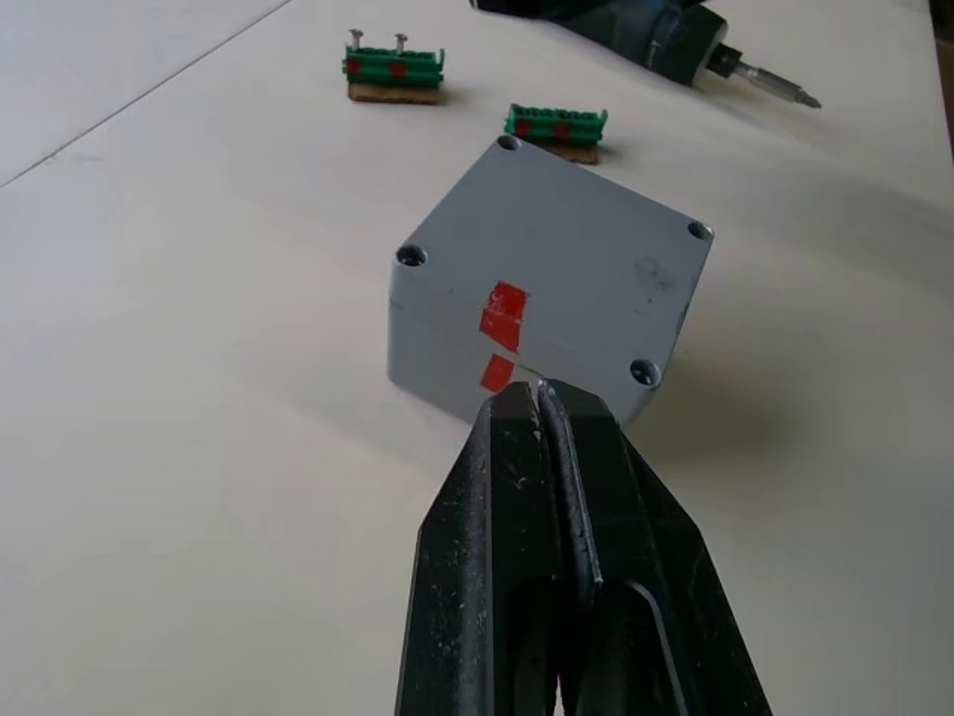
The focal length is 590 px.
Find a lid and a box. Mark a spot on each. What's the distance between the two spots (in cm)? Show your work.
Lid: at (574, 246), depth ~ 17.3 cm
Box: at (492, 351), depth ~ 16.5 cm
Offset across the image ~ 3.9 cm
Depth offset = 17.3 - 16.5 = 0.8 cm
Distance = sqrt(offset across the image**2 + depth offset**2) = sqrt(3.9**2 + 0.8**2) = 4.0 cm
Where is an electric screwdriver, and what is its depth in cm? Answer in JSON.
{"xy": [656, 33], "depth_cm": 32.8}
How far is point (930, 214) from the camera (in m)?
0.314
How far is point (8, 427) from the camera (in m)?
0.173
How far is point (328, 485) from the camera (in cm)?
17.8
